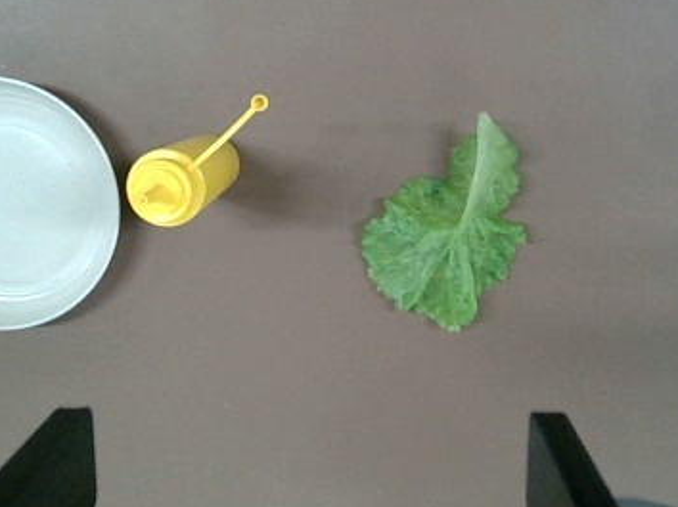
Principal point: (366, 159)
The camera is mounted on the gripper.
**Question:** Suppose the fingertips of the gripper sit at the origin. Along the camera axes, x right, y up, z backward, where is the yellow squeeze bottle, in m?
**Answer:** (-0.097, 0.050, -0.267)

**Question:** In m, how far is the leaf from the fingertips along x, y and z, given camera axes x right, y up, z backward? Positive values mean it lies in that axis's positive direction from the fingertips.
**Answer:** (0.068, -0.005, -0.406)

